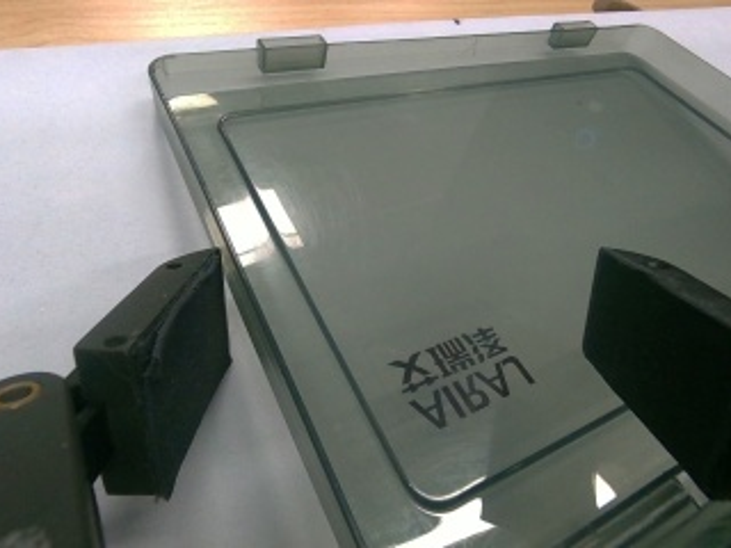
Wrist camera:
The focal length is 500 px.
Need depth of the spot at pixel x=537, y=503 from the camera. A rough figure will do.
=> Roughly 94 millimetres
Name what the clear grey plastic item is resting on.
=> A white sheet-like surface
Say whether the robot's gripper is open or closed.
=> Open
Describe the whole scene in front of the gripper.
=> A translucent grey plastic lid or case with rounded corners and dark printed lettering lies on a white surface, catching bright reflections. Two black gripper fingers reach in from the left and right, and a strip of wood-coloured surface shows along the top.
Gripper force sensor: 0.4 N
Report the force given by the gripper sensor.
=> 0.4 N
